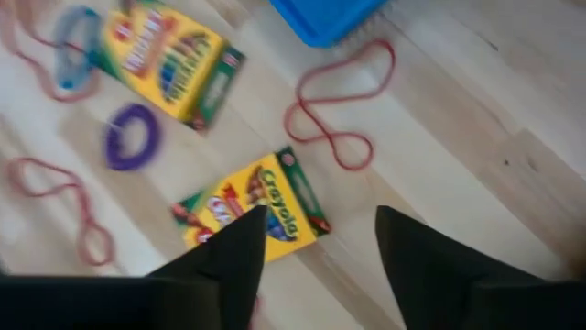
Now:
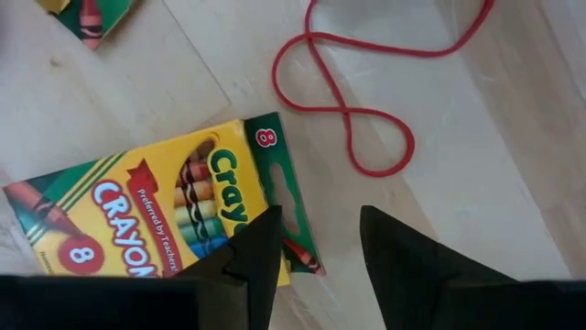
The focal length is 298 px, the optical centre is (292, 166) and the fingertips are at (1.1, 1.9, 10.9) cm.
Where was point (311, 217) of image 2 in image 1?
[320, 200]
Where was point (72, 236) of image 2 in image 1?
[200, 229]
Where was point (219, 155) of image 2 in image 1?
[265, 173]
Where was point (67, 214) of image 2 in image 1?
[198, 217]
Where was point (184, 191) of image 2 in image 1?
[250, 195]
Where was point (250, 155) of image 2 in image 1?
[281, 170]
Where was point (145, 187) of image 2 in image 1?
[232, 196]
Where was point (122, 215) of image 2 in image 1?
[223, 213]
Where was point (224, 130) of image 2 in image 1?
[266, 160]
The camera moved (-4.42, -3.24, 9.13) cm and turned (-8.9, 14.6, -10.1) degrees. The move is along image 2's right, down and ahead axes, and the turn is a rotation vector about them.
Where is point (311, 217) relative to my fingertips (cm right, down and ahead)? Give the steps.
In image 1: (320, 200)
Lens distortion: small
Without the rotation = (320, 200) rotated by (8.9, -14.6, 10.1) degrees = (242, 151)
Shift in x = 242 − 311 = -69 px
Pixels from centre = 242 − 292 = -50 px
Depth = (focal length × move right − pixels from centre × move ahead) ÷ shift = (298 × (-4.42) − (-50) × 9.13) ÷ (-69) = (-1317.16 − (-456.5)) ÷ (-69) = -860.66 ÷ (-69) = 12.5 cm
Right of the camera = (x − centre x) × depth ÷ focal length = (311 − 292) × 12.5 ÷ 298 = 0.8 cm
Down from the camera = (y − centre y) × depth ÷ focal length = (217 − 166) × 12.5 ÷ 298 = 2.1 cm
Offset = (right, down, depth) − fingertips = (0.8, 2.1, 12.5) − (1.1, 1.9, 10.9) = (-0.3, 0.2, 1.6) cm
Would the fingertips close on that exact spot? maybe
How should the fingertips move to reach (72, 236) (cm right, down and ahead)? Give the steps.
In image 1: (200, 229)
Lens distortion: small
Without the rotation = (200, 229) rotated by (8.9, -14.6, 10.1) degrees = (103, 161)
Shift in y = 161 − 236 = -75 px
Pixels from centre = 161 − 166 = -5 px
Depth = (focal length × move down − pixels from centre × move ahead) ÷ shift = (298 × (-3.24) − (-5) × 9.13) ÷ (-75) = (-965.52 − (-45.65)) ÷ (-75) = -919.87 ÷ (-75) = 12.3 cm
Right of the camera = (x − centre x) × depth ÷ focal length = (72 − 292) × 12.3 ÷ 298 = -9.1 cm
Down from the camera = (y − centre y) × depth ÷ focal length = (236 − 166) × 12.3 ÷ 298 = 2.9 cm
Offset = (right, down, depth) − fingertips = (-9.1, 2.9, 12.3) − (1.1, 1.9, 10.9) = (-10.2, 1.0, 1.4) cm
Would the fingertips close on that exact spot? no
